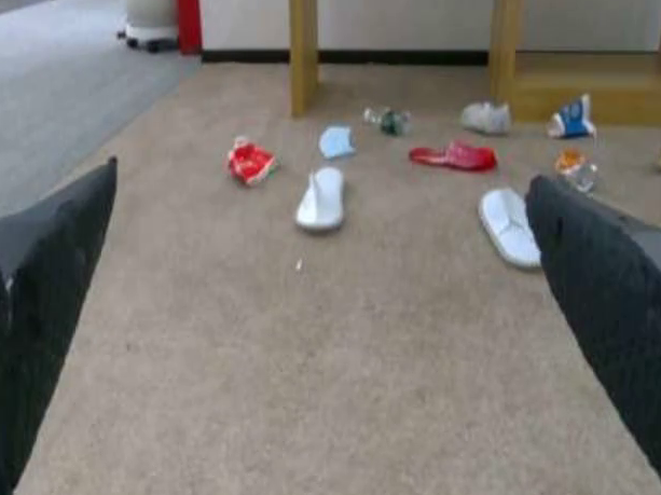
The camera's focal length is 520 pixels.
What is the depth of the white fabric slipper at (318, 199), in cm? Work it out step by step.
Actual size ≈ 9.0 cm
Edges: (302, 199), (342, 199)
Size in pixels = 342 − 302 = 40 px
Distance = focal length × actual size / size in pixels = 520 × 9.0 / 40 = 117.0 cm
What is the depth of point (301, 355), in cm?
81.9
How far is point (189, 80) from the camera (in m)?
2.16
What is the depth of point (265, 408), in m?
0.74
